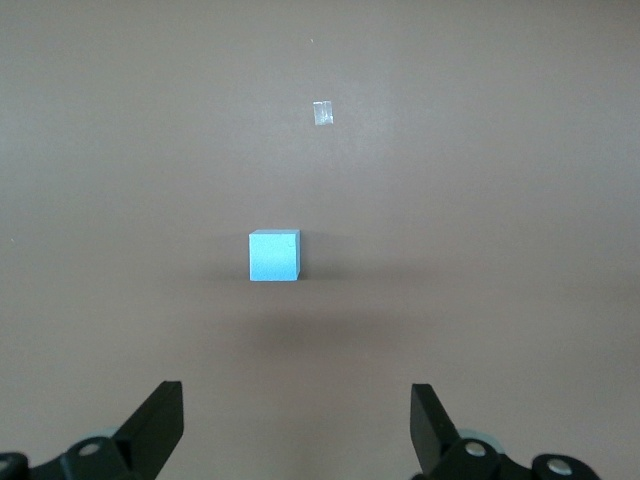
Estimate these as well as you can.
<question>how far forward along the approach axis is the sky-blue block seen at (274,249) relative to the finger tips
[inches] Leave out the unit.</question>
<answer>13</answer>
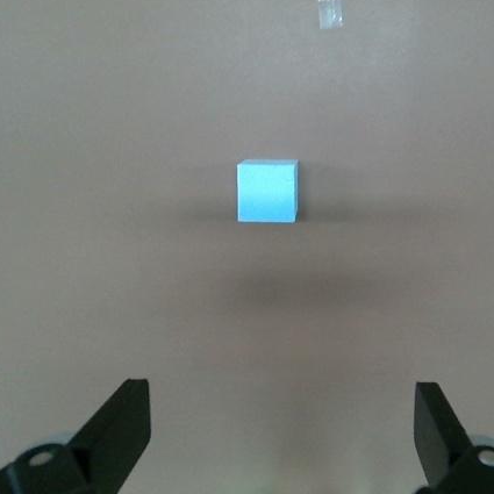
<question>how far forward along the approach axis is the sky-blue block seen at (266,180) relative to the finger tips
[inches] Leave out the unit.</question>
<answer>12</answer>
